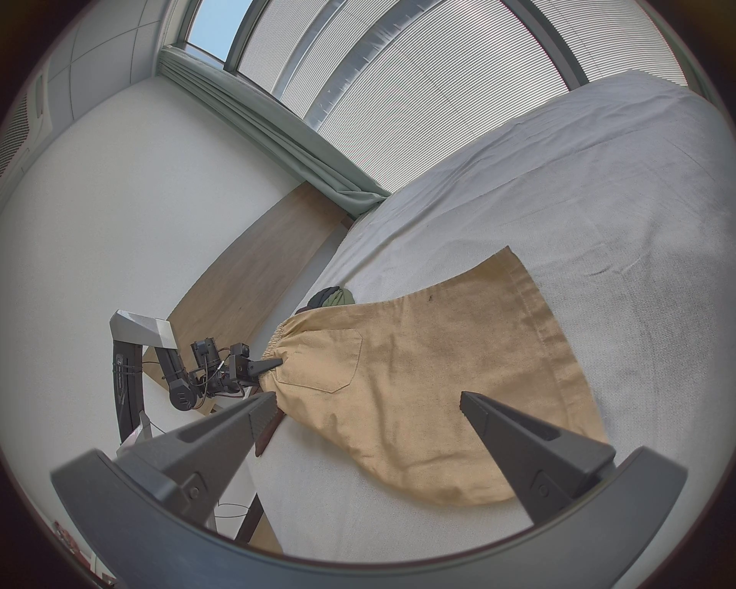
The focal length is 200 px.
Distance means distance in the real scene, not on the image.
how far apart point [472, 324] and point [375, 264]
Estimated: 40.9 centimeters.

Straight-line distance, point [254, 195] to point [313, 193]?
Best guess: 40.3 centimeters.

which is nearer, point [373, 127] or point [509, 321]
point [509, 321]

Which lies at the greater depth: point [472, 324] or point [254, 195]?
I think point [254, 195].

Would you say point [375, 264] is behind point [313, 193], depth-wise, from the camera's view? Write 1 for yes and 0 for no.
0

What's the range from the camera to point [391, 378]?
Its depth is about 24.5 centimeters.

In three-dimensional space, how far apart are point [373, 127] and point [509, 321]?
Somewhere around 123.1 centimeters.

